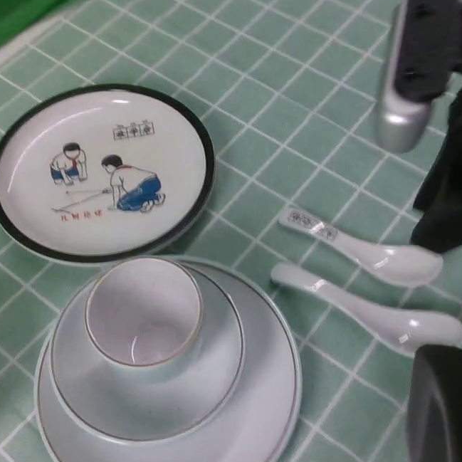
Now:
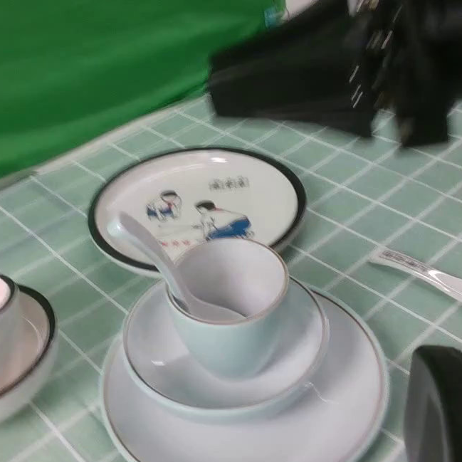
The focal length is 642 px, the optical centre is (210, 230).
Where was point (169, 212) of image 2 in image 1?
[75, 173]
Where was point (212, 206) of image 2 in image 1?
[119, 163]
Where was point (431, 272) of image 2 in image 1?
[336, 237]
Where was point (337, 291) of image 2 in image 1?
[250, 262]
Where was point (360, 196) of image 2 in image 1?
[267, 137]
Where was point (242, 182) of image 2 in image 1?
[147, 128]
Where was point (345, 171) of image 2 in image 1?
[251, 104]
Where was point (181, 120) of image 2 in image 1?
[70, 33]
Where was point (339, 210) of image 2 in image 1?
[247, 157]
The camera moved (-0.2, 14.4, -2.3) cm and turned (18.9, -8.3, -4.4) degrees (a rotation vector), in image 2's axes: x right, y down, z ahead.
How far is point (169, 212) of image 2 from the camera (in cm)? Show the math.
In image 1: (75, 173)
Lens distortion: small
Without the rotation = (75, 173) rotated by (-18.9, 8.3, 4.4) degrees = (165, 380)
Parallax in y = 380 - 212 = 168 px
Pixels from centre = 380 - 230 = 150 px
Depth = (focal length × move down - pixels from centre × move ahead) / parallax = (642 × 14.4 - 150 × (-2.3)) / 168 = (9244.8 - (-345)) / 168 = 9589.8 / 168 = 57.1 cm
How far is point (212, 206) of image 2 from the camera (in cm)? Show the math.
In image 1: (119, 163)
Lens distortion: small
Without the rotation = (119, 163) rotated by (-18.9, 8.3, 4.4) degrees = (210, 374)
Parallax in y = 374 - 206 = 168 px
Pixels from centre = 374 - 230 = 144 px
Depth = (focal length × move down - pixels from centre × move ahead) / parallax = (642 × 14.4 - 144 × (-2.3)) / 168 = (9244.8 - (-331.2)) / 168 = 9576 / 168 = 57.0 cm
